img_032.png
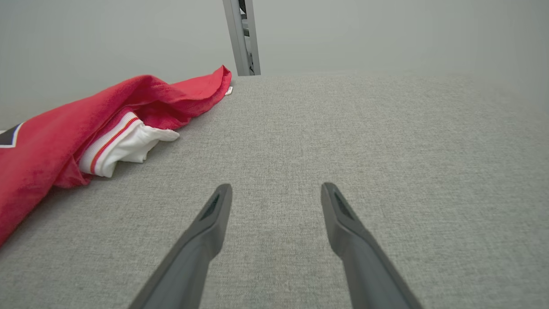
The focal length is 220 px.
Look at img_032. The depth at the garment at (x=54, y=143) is 15.5 centimeters.
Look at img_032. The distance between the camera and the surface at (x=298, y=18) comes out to 54.8 centimeters.
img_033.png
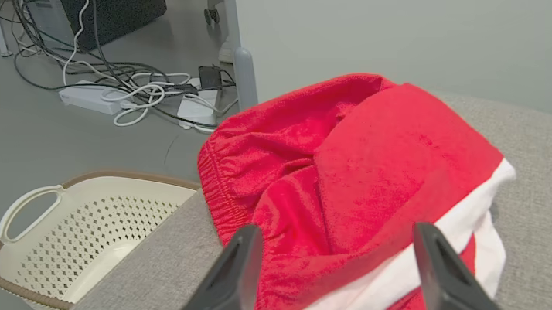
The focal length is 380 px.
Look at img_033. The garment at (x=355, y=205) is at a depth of 16.9 centimeters.
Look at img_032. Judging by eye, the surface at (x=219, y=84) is 28.0 centimeters from the camera.
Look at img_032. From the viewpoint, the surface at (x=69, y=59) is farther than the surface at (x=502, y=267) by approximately 48.8 centimeters.
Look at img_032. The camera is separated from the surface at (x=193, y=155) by 19.4 centimeters.
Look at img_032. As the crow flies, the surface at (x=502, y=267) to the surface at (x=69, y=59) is 90.8 centimeters.
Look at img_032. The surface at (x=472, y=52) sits 54.4 centimeters from the camera.
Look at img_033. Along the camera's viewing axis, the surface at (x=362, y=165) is 18.4 centimeters out.
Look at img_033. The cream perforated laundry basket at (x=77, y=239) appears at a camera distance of 67.3 centimeters.
